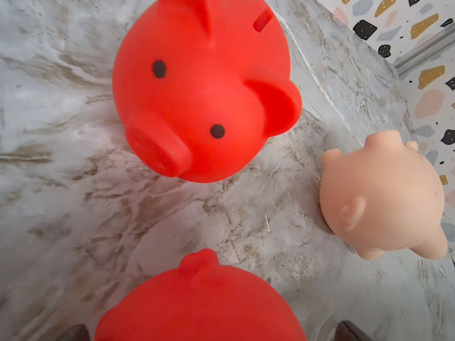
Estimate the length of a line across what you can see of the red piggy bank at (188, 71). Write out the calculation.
Physical span ≈ 9.0 cm
Edge pixels: (126, 35), (287, 130)
Apparent span = sqrt((287 - 126)^2 + (130 - 35)^2) = 187 px
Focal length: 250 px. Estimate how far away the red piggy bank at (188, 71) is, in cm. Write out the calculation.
Depth = focal length * physical span / apparent span = 250 * 9.0 / 187 = 12.0 cm
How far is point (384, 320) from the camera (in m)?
0.301
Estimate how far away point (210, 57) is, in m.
0.110
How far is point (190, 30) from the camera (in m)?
0.108
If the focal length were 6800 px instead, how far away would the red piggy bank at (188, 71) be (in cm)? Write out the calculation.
Depth = focal length * physical span / apparent span = 6800 * 9.0 / 187 = 327.3 cm
